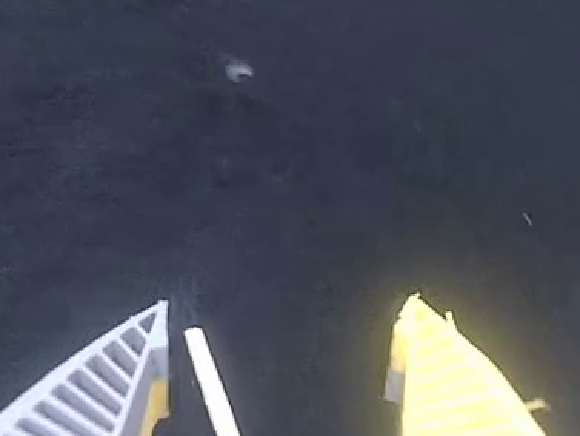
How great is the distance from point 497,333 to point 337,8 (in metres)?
0.125

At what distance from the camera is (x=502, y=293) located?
22.9 cm

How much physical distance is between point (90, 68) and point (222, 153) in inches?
1.89

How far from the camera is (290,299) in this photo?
203mm

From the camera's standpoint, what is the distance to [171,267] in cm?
19.6

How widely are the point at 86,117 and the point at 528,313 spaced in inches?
5.94

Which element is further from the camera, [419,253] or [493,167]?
[493,167]

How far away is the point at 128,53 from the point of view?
219mm

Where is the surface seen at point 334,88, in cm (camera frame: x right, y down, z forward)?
(1.5, -4.4, 24.0)

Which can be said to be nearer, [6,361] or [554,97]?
[6,361]

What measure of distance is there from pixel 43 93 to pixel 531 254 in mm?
165

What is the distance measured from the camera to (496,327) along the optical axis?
22.3 centimetres

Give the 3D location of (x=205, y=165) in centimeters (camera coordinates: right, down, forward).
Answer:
(-2.6, -1.6, 21.2)

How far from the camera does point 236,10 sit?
23.9cm

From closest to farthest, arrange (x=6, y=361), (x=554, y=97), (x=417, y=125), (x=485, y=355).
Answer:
(x=6, y=361), (x=485, y=355), (x=417, y=125), (x=554, y=97)

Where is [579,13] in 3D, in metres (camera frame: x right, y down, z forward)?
(0.118, -0.084, 0.296)

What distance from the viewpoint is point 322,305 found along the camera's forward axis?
0.206 meters

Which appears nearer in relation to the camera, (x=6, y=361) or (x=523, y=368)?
(x=6, y=361)

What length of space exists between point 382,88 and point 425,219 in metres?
0.050

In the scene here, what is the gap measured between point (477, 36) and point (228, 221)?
0.130 meters

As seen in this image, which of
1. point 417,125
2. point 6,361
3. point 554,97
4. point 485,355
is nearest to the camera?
point 6,361

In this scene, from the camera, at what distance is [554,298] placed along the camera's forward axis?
0.234 m

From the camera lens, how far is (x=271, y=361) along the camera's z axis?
19.4 cm
